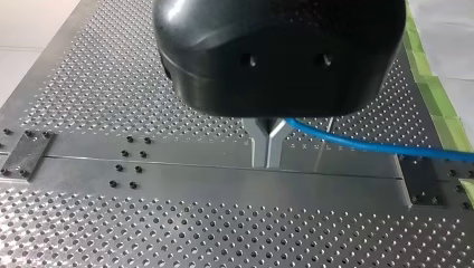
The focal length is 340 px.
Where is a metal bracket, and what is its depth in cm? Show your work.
Pixel: (20, 164)
Endpoints: (12, 179), (39, 132)
Size in the image = sqrt((39 - 12)**2 + (179 - 132)**2) = 54 px
True size ~ 9.1 cm
Depth = focal length * true size / size in the image = 340 * 9.1 / 54 = 57.3 cm
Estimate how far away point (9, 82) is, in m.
0.673
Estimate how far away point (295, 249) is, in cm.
45.8
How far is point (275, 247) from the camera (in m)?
0.459
